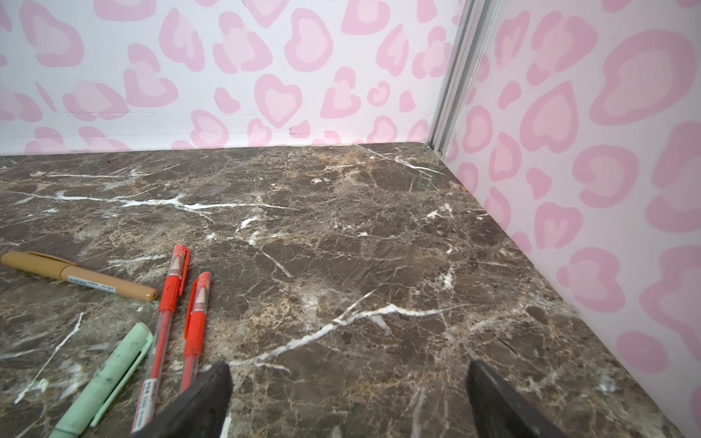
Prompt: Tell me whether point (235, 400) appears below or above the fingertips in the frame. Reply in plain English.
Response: Point (235, 400) appears below the fingertips in the frame.

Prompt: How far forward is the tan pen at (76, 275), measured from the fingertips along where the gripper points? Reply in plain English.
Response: The axial distance from the jaws to the tan pen at (76, 275) is 10 cm.

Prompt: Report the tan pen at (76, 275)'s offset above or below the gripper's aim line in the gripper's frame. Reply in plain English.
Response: For the arm to point straight at the tan pen at (76, 275), its up/down shift in gripper coordinates is 4 cm down.

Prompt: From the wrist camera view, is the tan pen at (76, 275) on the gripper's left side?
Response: yes

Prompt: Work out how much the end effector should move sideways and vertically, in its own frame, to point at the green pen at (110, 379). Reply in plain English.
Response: The alignment correction needed for the green pen at (110, 379) in the gripper's frame is 15 cm to the left and 6 cm down.

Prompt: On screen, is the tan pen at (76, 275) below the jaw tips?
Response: No.

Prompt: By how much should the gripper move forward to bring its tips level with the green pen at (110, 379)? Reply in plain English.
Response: Moving straight along its axis, the tool tip reaches the level of the green pen at (110, 379) after 3 cm.

